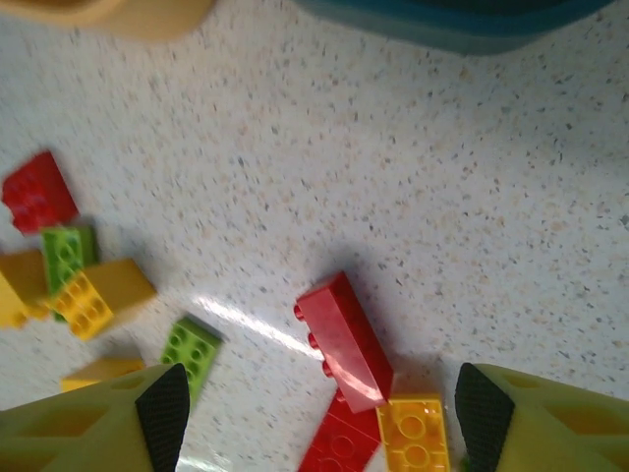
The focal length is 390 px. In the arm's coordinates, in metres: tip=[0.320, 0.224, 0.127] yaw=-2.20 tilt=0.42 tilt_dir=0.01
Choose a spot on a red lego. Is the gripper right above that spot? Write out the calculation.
Red lego: pixel (346, 339)
Where the gripper would land: (377, 278)
Error right in the image ≈ -0.012 m
Error up in the image ≈ -0.023 m
Image right, in the arm's axes = (cos(yaw), sin(yaw)) = (cos(-2.20), sin(-2.20)) = (-0.589, -0.808)
Image up, in the arm's axes = (-sin(yaw), cos(yaw)) = (0.808, -0.589)
Move = error right * image right + error up * image up = -0.012 * (-0.589, -0.808) + (-0.023) * (0.808, -0.589) = (-0.012, 0.023) m
Goal = tip + move = (0.320, 0.224) + (-0.012, 0.023) = (0.308, 0.247) m
Distance to move = sqrt((-0.012)^2 + 0.023^2) = 0.026 m
Lined up (within 0.02 m)? 0.026 >= 0.02, so no
